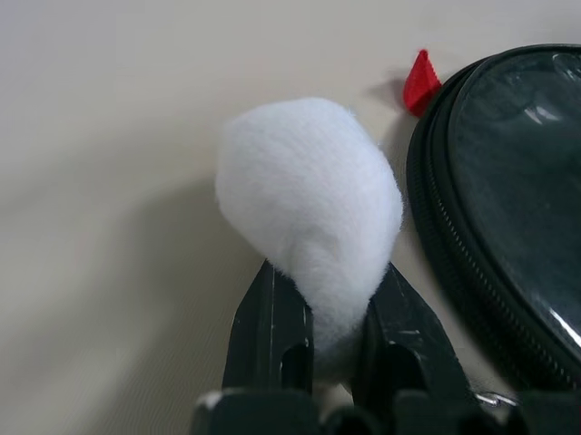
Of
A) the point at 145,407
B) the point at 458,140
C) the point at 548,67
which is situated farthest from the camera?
the point at 548,67

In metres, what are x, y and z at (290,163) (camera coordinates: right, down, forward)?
(0.000, -0.010, 0.065)

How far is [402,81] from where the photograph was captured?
0.154m

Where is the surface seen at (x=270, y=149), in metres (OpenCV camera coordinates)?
(-0.004, -0.013, 0.068)

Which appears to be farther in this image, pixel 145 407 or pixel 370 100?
pixel 370 100

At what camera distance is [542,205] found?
0.117 meters

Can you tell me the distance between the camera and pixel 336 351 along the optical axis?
0.065m

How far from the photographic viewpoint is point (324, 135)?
0.067 metres

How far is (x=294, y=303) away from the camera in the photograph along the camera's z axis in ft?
0.207

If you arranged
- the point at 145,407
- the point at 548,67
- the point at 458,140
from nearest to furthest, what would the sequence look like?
the point at 145,407, the point at 458,140, the point at 548,67

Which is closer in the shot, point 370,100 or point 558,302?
point 558,302

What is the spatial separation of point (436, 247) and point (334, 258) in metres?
0.057

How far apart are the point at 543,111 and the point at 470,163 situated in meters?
0.053

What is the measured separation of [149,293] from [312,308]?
4.9 cm

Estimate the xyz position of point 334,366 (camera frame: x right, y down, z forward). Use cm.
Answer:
(0.8, 2.7, 6.6)

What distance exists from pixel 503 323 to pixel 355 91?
101 millimetres

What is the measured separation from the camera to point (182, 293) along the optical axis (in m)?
0.090

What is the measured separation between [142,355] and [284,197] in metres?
0.054

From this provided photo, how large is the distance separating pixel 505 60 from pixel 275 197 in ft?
0.460

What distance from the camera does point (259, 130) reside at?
0.232 ft

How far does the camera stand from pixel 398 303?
6.3 centimetres

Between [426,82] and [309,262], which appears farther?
[426,82]

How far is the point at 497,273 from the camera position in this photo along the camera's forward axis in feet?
0.315
